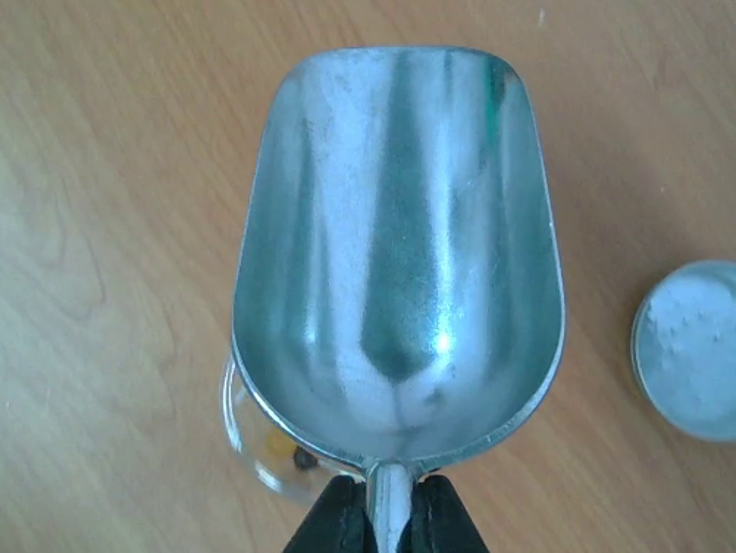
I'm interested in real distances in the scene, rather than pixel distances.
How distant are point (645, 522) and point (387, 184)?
0.782ft

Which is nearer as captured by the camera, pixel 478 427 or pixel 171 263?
pixel 478 427

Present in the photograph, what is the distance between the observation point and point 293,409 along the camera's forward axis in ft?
0.315

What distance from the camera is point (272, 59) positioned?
28.4cm

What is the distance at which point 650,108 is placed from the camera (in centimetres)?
29.3

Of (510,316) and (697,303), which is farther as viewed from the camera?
(697,303)

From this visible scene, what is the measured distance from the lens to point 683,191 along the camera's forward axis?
0.289m

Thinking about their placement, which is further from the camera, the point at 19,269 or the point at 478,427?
the point at 19,269

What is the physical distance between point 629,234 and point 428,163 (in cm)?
19.6

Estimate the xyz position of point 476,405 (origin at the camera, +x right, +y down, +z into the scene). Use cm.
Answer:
(2.0, 2.4, 10.4)

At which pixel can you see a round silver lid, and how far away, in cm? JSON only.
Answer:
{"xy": [717, 350], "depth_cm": 27.9}

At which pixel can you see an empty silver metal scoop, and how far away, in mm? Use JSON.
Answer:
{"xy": [400, 246], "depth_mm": 124}

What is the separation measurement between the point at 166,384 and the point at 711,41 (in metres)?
0.324

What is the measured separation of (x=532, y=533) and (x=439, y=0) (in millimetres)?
265

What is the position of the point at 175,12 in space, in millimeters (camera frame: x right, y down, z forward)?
(-92, -127, 284)

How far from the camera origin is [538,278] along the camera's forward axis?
0.107 meters

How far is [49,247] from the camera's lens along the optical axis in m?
0.268

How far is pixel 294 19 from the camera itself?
0.287 metres

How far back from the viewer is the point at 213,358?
0.267 metres
